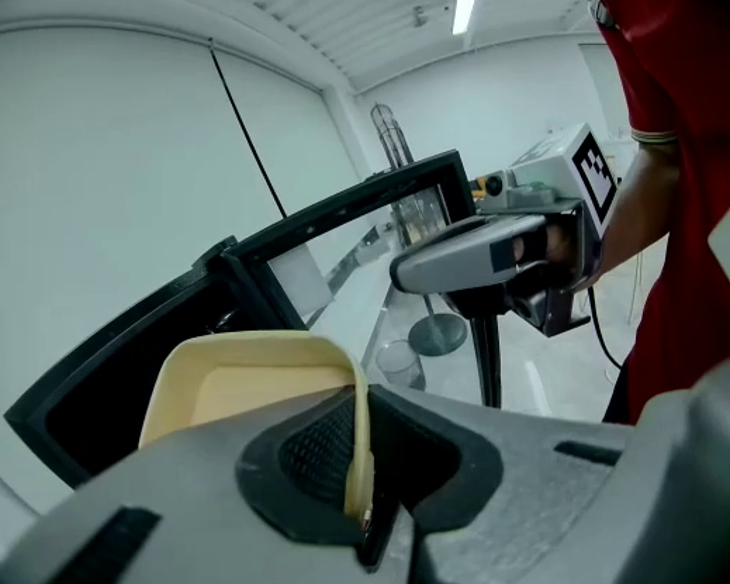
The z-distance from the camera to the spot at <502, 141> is 2717mm.
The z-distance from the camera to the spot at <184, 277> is 240mm.
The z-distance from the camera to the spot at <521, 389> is 948mm.
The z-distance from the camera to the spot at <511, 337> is 1195mm.
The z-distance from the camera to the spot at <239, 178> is 997mm.
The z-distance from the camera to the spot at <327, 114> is 2230mm.
